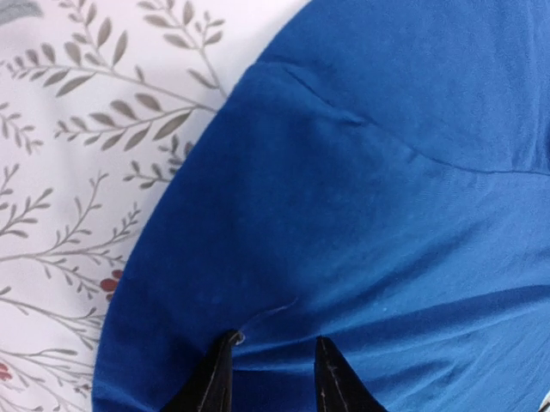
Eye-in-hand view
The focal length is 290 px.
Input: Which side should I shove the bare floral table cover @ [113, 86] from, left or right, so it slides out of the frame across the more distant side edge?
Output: left
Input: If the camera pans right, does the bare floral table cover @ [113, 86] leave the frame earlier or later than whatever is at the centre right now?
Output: earlier
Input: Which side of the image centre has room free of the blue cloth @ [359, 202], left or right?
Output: left
